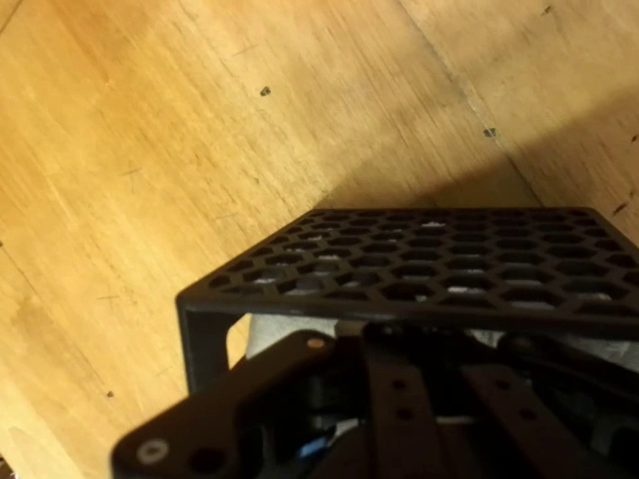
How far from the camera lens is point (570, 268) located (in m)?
0.150

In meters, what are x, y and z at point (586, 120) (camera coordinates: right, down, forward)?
(0.117, -0.052, 0.220)

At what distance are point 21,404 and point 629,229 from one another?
1.420ft

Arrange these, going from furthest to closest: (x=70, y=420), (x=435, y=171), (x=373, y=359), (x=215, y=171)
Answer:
(x=70, y=420) → (x=215, y=171) → (x=435, y=171) → (x=373, y=359)

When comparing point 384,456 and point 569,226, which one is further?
point 569,226

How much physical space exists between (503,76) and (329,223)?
0.335 ft

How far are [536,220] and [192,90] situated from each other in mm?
189

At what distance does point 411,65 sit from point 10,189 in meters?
0.277

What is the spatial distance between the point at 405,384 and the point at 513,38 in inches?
7.18

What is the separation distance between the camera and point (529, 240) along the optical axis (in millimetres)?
178

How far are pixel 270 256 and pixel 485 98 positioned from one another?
0.128 m

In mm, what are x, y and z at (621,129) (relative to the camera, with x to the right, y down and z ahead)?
(129, -47, 217)

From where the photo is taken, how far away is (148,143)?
287 millimetres

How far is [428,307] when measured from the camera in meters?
0.125

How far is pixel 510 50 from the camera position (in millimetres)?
221

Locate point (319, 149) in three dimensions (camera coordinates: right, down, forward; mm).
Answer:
(0, -48, 258)

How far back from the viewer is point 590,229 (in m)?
0.184

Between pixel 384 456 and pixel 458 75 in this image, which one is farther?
pixel 458 75

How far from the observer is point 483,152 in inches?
9.25

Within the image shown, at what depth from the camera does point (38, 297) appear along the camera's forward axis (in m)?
0.347

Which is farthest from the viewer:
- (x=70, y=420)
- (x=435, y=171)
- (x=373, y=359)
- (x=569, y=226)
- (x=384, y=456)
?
(x=70, y=420)

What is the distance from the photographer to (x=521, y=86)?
223 millimetres

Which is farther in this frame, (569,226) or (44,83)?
(44,83)
